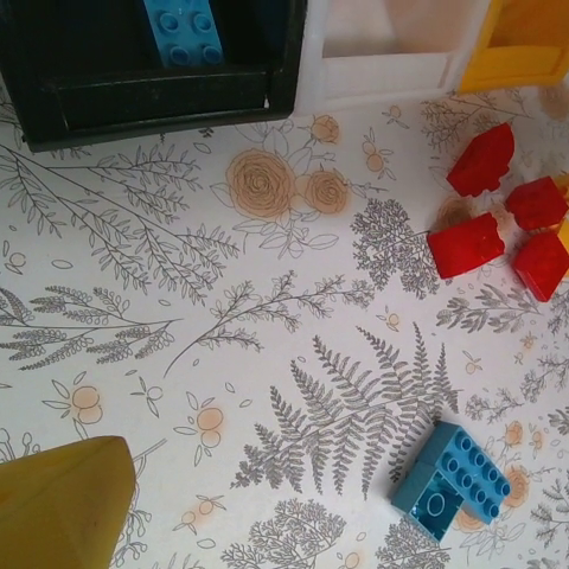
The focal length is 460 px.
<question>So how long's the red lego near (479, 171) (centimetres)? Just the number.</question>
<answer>5.6</answer>
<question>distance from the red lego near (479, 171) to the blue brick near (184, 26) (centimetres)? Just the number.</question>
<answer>19.4</answer>
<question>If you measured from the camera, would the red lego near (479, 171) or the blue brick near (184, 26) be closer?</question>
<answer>blue brick</answer>
